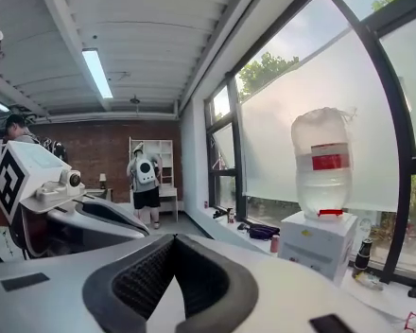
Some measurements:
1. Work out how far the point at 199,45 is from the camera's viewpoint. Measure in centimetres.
about 180.4 cm
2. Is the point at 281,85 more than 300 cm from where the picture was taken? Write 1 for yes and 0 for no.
0
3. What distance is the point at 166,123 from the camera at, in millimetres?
about 3506 mm
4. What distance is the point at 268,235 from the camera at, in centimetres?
about 137.0 cm
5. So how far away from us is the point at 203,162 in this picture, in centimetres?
about 284.0 cm
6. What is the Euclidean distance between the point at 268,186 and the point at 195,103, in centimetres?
about 217.0 cm
